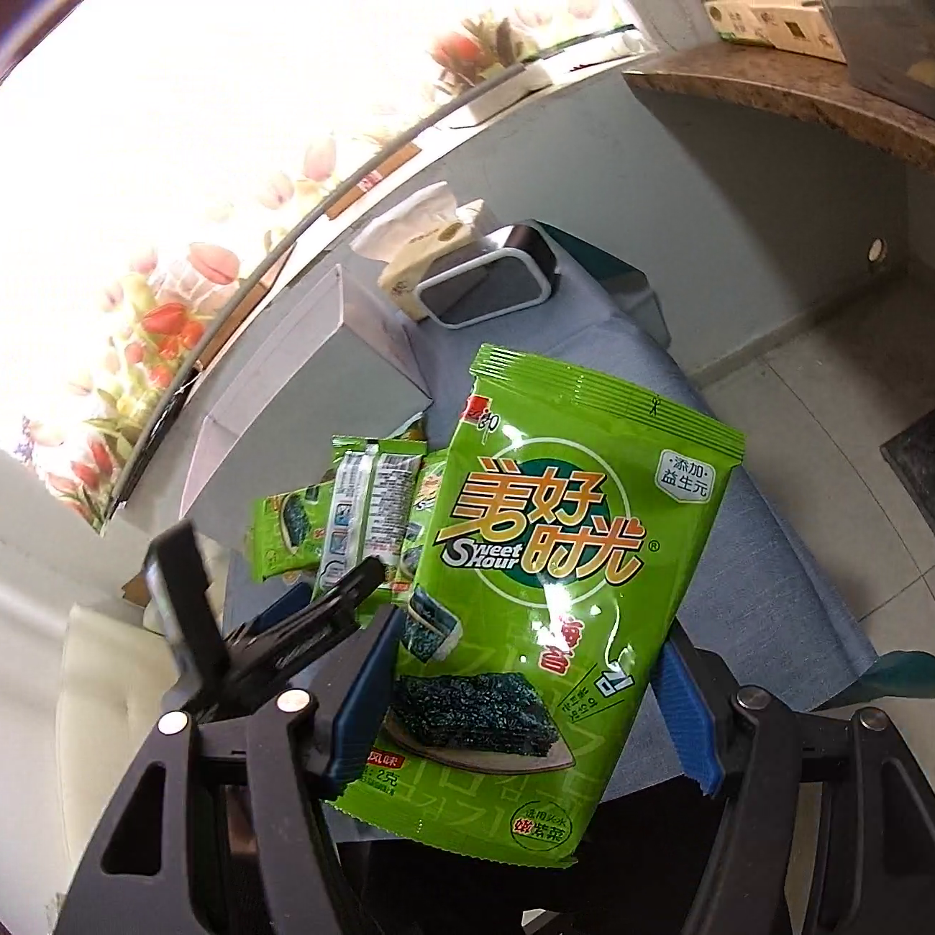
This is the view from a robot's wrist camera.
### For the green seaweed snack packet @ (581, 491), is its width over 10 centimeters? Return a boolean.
false

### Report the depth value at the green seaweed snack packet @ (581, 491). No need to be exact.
10 centimeters

